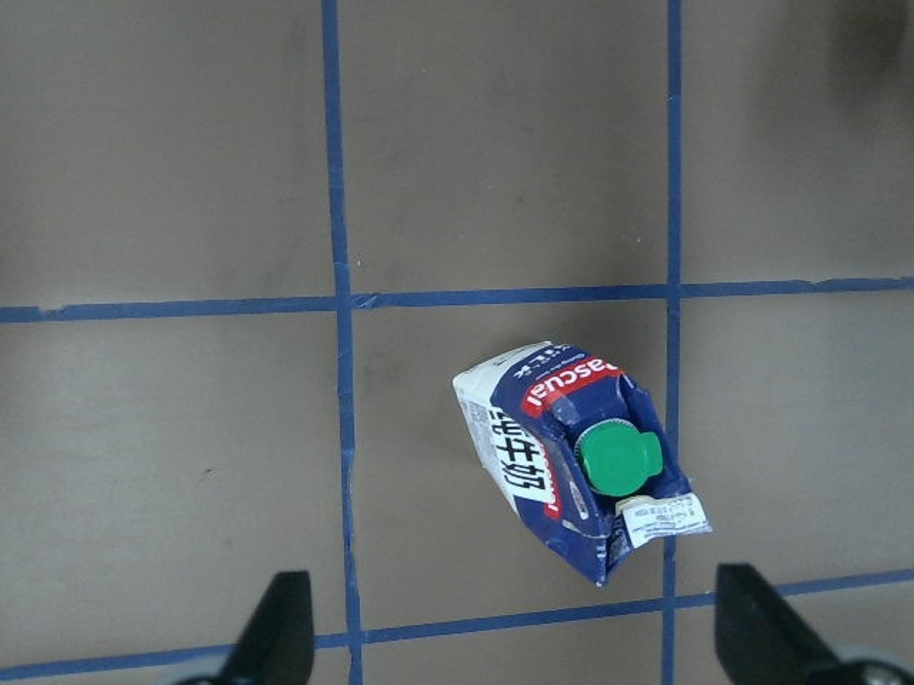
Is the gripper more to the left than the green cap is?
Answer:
yes
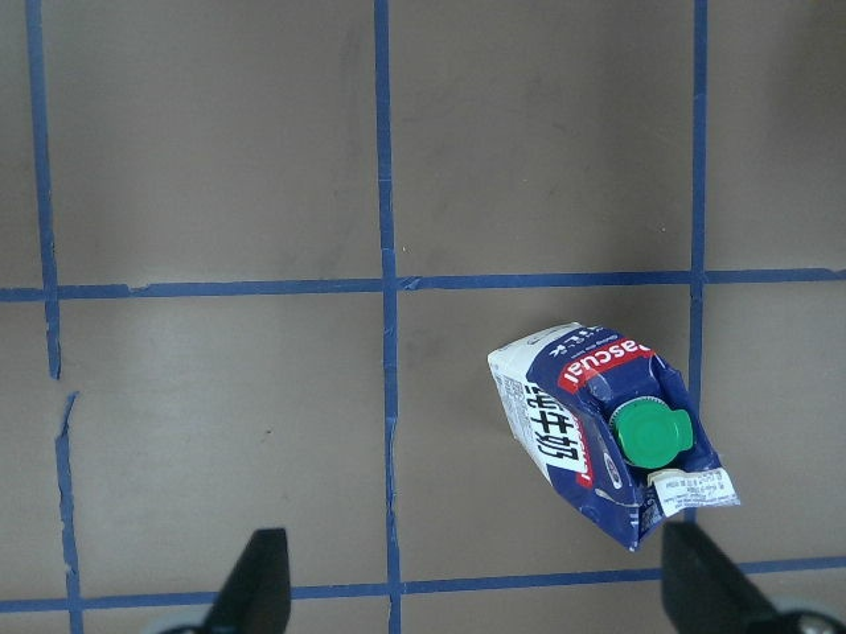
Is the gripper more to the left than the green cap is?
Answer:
yes
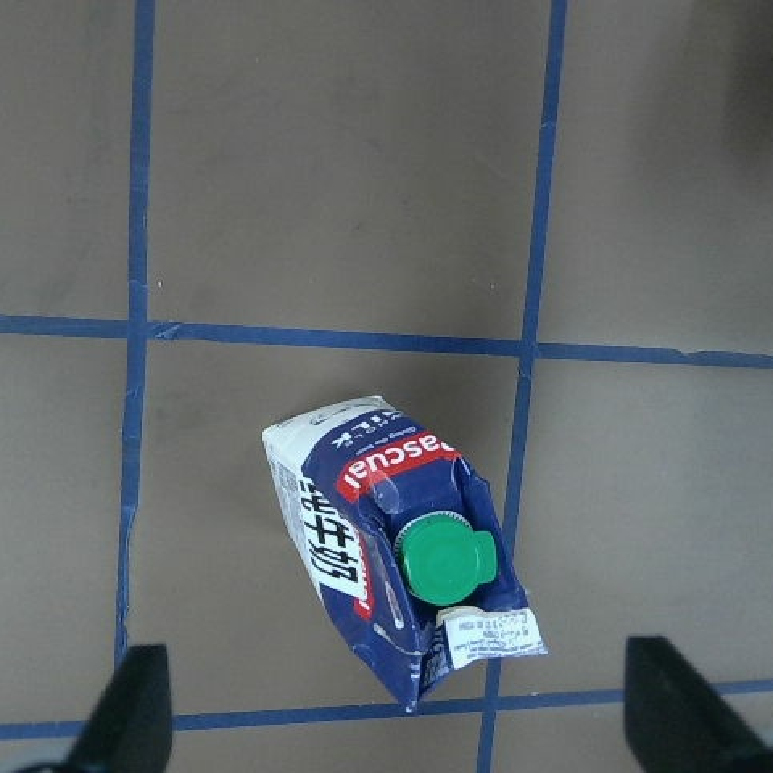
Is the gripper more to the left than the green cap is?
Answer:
yes
